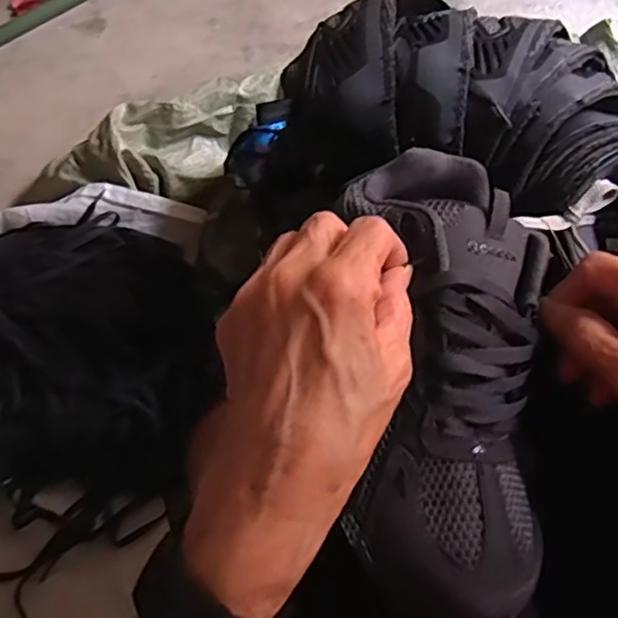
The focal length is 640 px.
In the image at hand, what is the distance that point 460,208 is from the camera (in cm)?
32.1

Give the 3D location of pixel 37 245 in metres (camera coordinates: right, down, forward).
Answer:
(-0.302, -0.073, 0.725)

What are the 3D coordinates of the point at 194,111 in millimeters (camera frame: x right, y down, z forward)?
(-141, -246, 778)

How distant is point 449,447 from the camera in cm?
30.4

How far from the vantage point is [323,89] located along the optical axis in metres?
0.432

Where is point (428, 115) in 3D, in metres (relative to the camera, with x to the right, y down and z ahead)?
(0.087, -0.140, 0.442)

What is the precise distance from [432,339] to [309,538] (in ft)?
0.366

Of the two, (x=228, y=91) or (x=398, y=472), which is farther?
(x=228, y=91)

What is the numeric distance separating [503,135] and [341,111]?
0.119 metres

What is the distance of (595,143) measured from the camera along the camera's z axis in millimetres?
446

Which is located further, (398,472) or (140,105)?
(140,105)

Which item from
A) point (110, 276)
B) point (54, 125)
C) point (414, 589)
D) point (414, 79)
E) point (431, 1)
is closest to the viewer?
point (414, 589)

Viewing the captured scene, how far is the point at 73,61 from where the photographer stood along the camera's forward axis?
3.042 ft

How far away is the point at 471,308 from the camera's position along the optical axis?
1.001 ft

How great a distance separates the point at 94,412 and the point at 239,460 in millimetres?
484

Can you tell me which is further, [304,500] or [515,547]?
[515,547]

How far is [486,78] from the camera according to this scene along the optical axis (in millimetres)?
440

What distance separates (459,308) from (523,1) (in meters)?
0.847

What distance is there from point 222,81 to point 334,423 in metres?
0.655

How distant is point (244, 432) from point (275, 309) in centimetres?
4.7

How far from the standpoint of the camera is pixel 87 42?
3.056ft

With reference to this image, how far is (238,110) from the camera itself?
79.2 cm

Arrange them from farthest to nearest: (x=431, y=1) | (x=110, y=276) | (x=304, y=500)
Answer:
(x=110, y=276), (x=431, y=1), (x=304, y=500)
